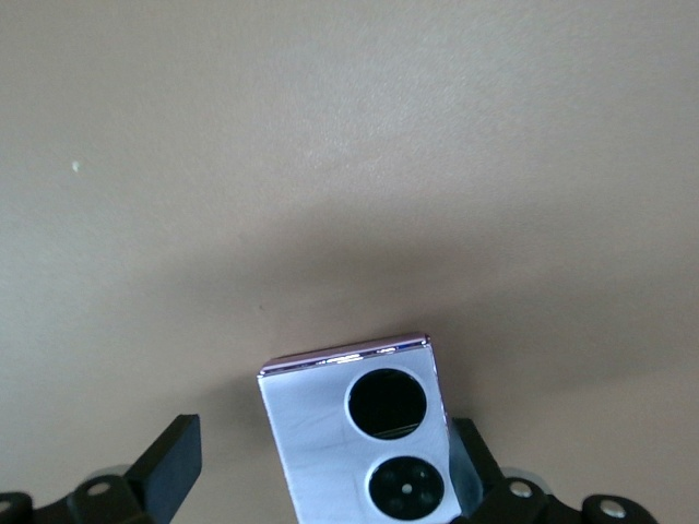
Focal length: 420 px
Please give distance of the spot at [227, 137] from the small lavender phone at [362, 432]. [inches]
5 inches

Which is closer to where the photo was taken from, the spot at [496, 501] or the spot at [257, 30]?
the spot at [496, 501]

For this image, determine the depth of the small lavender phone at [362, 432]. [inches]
7 inches

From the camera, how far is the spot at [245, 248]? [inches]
7 inches

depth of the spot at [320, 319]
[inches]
7 inches

